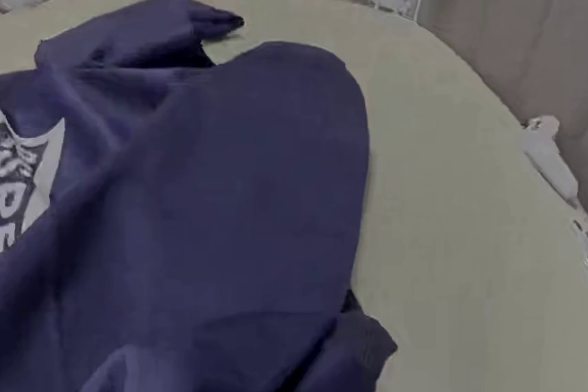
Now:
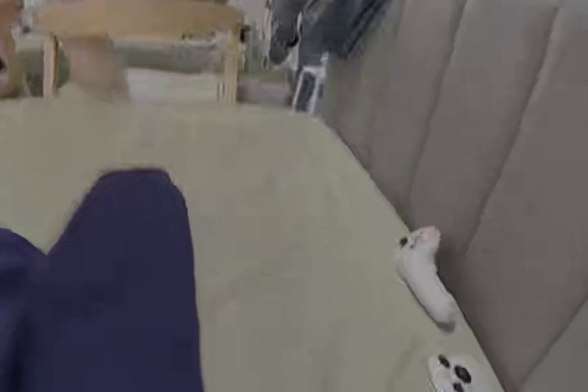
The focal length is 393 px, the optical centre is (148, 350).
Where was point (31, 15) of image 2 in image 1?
out of view
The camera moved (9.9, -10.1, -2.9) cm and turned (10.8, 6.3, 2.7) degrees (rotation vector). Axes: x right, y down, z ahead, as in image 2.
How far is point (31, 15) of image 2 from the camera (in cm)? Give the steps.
Same point in image 1: out of view, so can't triangulate
Depth ≈ 64.7 cm
